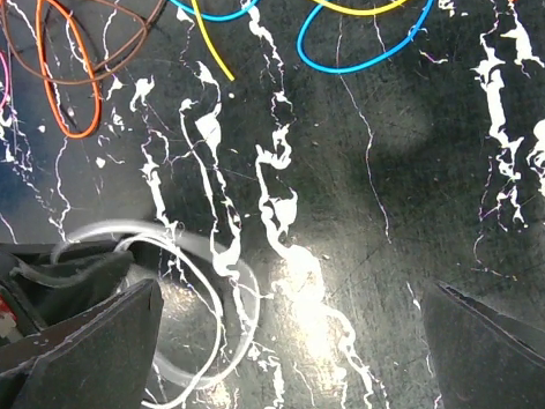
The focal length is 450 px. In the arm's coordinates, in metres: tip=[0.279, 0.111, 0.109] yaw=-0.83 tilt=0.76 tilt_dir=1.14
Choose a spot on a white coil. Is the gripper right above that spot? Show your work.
White coil: at (219, 297)
Where the gripper would land: (355, 237)
Error right in the picture ≈ -0.082 m
Error up in the picture ≈ -0.042 m
Picture right, in the arm's axes = (cos(yaw), sin(yaw)) = (cos(-0.83), sin(-0.83)) = (0.675, -0.738)
Picture up, in the arm's axes = (-sin(yaw), cos(yaw)) = (0.738, 0.675)
Move = error right × picture right + error up × picture up = -0.082 × (0.675, -0.738) + (-0.042) × (0.738, 0.675) = (-0.086, 0.032) m
New position = tip + move = (0.279, 0.111) + (-0.086, 0.032) = (0.193, 0.143) m
Length of the move = √((-0.086)² + 0.032²) = 0.092 m
Lined up (within 0.02 m)? 0.092 ≥ 0.02, so no
